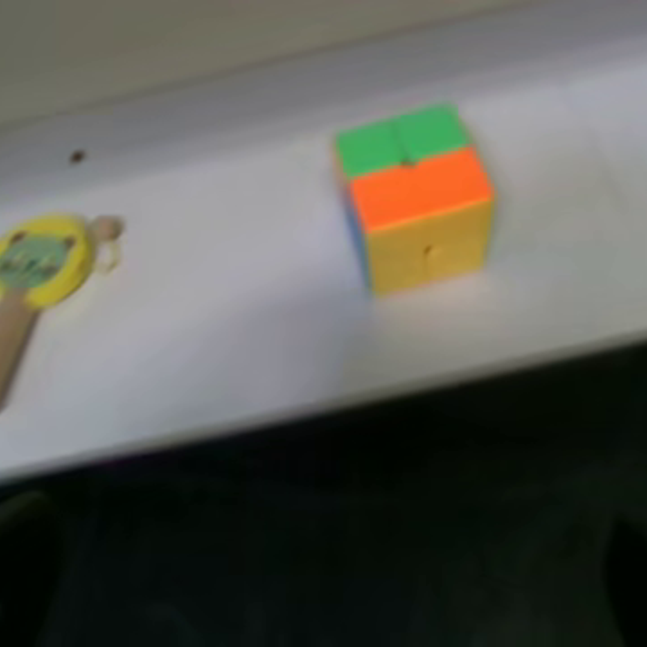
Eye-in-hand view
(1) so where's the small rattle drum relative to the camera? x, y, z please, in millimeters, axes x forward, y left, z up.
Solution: [268, 146, 14]
